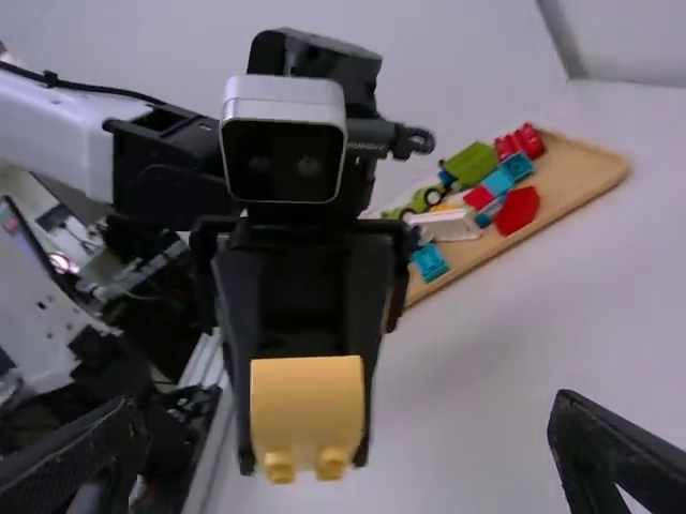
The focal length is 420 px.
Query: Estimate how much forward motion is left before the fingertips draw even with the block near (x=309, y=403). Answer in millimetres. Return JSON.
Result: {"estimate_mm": 18}
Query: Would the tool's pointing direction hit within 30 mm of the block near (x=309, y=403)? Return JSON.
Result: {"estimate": true}
